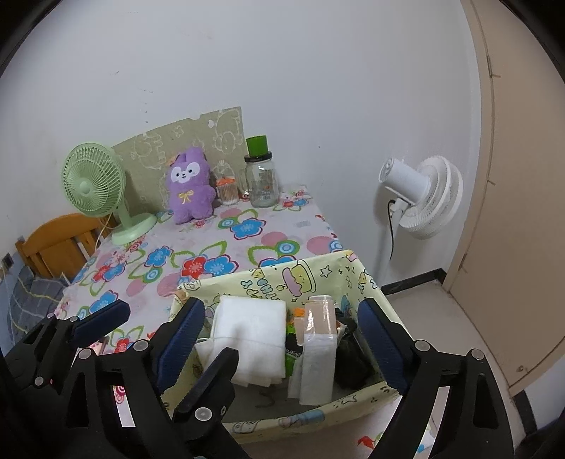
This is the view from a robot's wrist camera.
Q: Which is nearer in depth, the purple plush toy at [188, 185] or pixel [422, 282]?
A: the purple plush toy at [188, 185]
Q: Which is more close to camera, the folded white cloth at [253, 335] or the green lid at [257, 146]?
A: the folded white cloth
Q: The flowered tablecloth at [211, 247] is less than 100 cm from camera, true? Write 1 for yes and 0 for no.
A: 1
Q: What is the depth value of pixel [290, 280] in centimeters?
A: about 22.7 cm
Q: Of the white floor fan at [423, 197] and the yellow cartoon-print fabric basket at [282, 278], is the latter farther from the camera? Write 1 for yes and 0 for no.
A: 0
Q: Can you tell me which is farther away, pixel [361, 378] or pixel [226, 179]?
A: pixel [226, 179]
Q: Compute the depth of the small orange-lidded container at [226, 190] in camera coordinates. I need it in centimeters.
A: about 59.7 cm
